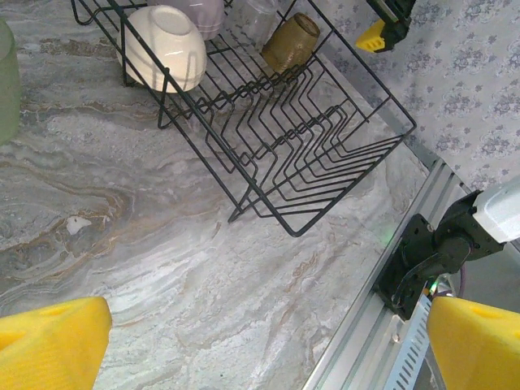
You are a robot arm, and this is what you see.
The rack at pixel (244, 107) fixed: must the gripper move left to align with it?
yes
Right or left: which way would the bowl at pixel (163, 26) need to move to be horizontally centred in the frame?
right
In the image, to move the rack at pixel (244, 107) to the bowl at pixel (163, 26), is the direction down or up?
up
